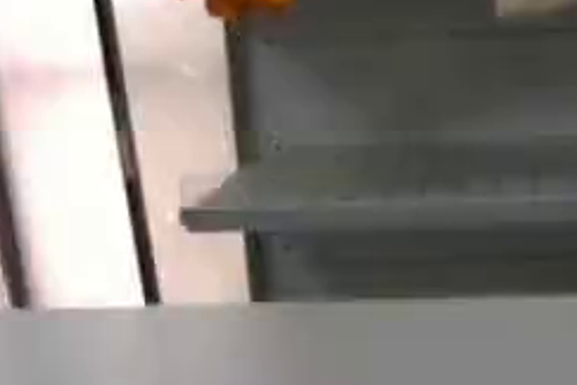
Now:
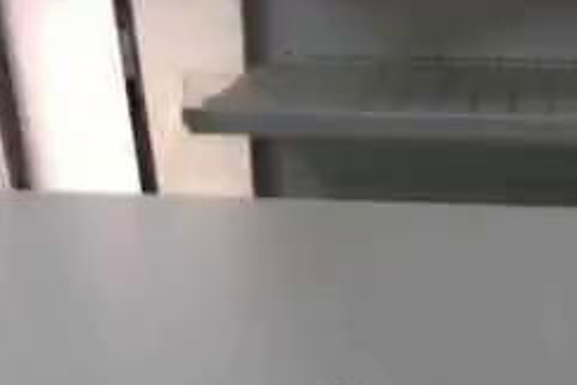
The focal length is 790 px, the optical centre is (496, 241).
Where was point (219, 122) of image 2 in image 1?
[214, 220]
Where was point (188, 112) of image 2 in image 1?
[185, 212]
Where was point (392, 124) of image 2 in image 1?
[384, 213]
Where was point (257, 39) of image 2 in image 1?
[249, 137]
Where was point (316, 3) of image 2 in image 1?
[304, 99]
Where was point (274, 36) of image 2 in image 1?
[264, 132]
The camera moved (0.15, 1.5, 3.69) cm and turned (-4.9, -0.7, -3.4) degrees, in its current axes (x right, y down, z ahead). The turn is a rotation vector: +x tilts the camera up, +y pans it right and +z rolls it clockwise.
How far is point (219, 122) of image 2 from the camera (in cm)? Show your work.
Same point in image 1: (214, 220)
Lens distortion: small
Corrected for the turn = (214, 220) rotated by (4.9, 0.7, 3.4) degrees = (227, 136)
Parallax in y = 136 - 122 = 14 px
Pixels from centre = 136 - 241 = -105 px
Depth = (focal length * move down - pixels from centre * move ahead) / parallax = (790 * 1.5 - (-105) * 3.69) / 14 = (1185 - (-387.45)) / 14 = 1572.45 / 14 = 112.3 cm
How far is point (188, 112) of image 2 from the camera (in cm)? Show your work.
Same point in image 1: (185, 212)
Lens distortion: small
Corrected for the turn = (185, 212) rotated by (4.9, 0.7, 3.4) degrees = (198, 126)
Parallax in y = 126 - 112 = 14 px
Pixels from centre = 126 - 241 = -115 px
Depth = (focal length * move down - pixels from centre * move ahead) / parallax = (790 * 1.5 - (-115) * 3.69) / 14 = (1185 - (-424.35)) / 14 = 1609.35 / 14 = 115.0 cm
